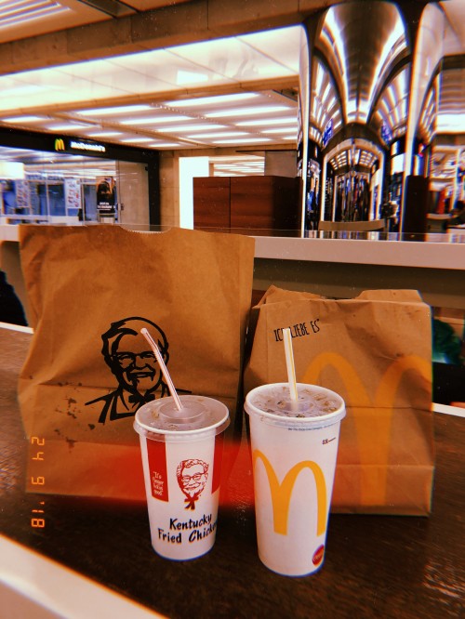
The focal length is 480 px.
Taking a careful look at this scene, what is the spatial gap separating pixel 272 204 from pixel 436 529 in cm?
309

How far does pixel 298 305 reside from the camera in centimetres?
49

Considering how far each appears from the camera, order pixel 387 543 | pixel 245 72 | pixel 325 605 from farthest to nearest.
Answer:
pixel 245 72, pixel 387 543, pixel 325 605

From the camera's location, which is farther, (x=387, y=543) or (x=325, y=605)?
(x=387, y=543)

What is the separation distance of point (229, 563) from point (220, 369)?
18 centimetres

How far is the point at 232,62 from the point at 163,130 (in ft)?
17.3

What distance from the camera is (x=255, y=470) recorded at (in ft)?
1.33

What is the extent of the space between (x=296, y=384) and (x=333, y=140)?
12.0ft

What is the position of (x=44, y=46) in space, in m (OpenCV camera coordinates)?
(-2.12, -2.97, 5.36)

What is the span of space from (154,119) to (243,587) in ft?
32.2

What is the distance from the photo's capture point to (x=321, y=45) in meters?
3.72

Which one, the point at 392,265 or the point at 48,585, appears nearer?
the point at 48,585

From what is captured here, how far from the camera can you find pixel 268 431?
0.38 m

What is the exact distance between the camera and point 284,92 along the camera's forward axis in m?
6.77

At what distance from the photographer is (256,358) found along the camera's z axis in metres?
0.49

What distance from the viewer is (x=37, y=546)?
1.37 ft

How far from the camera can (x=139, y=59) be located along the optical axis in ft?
19.0

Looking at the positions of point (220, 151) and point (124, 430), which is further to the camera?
point (220, 151)

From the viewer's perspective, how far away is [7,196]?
11.7 metres

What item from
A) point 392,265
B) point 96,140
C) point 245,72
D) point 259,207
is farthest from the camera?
point 96,140

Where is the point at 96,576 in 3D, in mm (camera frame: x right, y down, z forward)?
(-109, 214, 380)

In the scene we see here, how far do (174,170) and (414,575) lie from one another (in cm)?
1394

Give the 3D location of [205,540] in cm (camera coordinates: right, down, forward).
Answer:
(-2, 20, 41)
